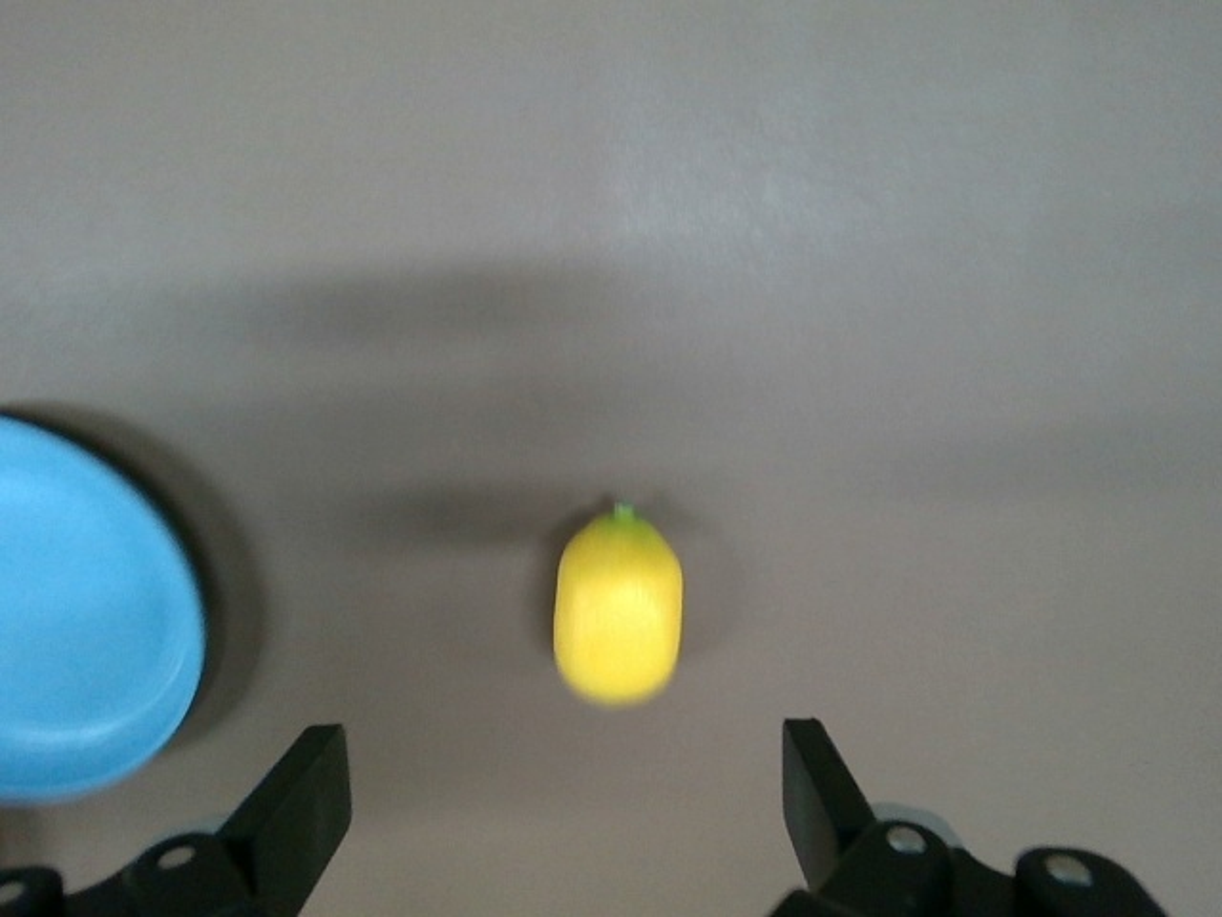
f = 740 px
how long is the thing, the lemon
[cm] Answer in JSON.
=> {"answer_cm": 9.3}
Looking at the picture, what's the actual width of the lemon in cm? Answer in JSON.
=> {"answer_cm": 5.7}
Could you tell me how far apart the lemon located at (617, 606) and the blue plate located at (77, 631) really are in cm? Answer in JSON.
=> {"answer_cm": 28.0}
